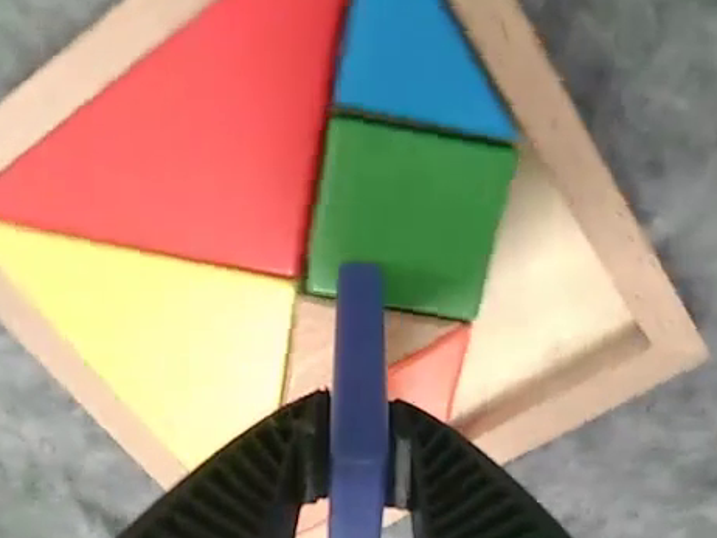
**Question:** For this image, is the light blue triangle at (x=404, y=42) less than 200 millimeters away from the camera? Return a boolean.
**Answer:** True

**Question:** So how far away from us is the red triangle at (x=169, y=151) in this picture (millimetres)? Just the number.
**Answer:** 147

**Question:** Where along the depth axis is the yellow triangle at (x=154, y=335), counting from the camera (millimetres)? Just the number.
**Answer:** 164

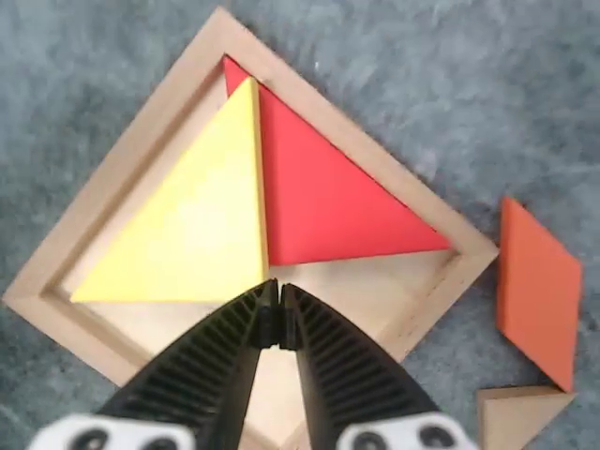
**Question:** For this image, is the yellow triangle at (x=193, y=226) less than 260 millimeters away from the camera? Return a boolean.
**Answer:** True

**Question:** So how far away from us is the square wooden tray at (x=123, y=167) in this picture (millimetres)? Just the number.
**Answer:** 147

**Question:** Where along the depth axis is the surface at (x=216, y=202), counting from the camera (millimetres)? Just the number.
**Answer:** 140

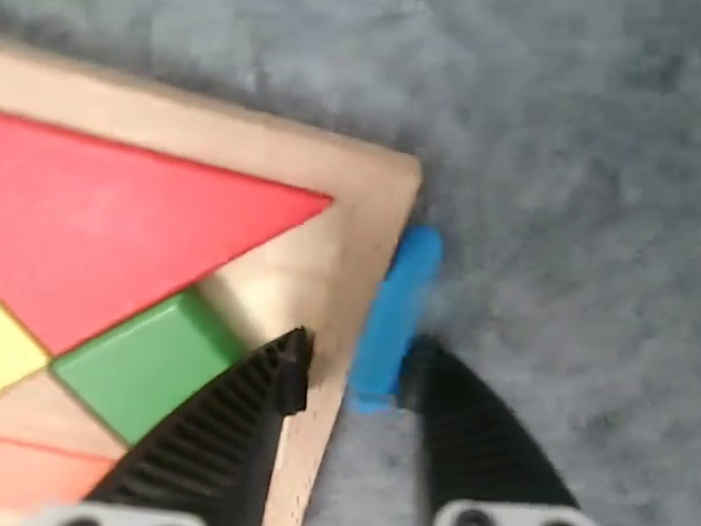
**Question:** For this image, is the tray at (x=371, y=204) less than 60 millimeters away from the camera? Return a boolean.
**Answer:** False

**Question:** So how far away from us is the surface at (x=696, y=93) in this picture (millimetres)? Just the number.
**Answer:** 99

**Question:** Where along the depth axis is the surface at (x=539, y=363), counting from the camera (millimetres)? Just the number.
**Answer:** 126

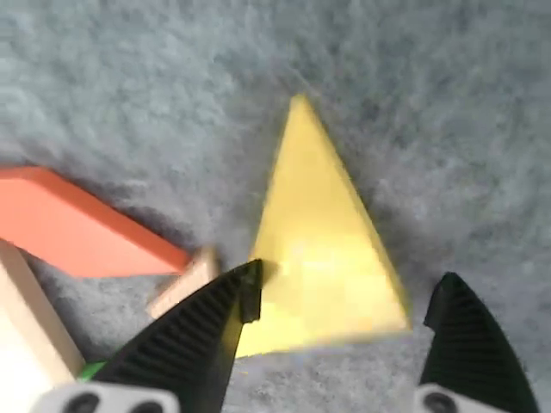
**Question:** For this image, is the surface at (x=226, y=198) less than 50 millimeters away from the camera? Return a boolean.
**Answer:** False

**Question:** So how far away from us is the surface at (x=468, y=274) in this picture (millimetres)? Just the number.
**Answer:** 119

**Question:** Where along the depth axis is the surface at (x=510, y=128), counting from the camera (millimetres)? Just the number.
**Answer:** 96

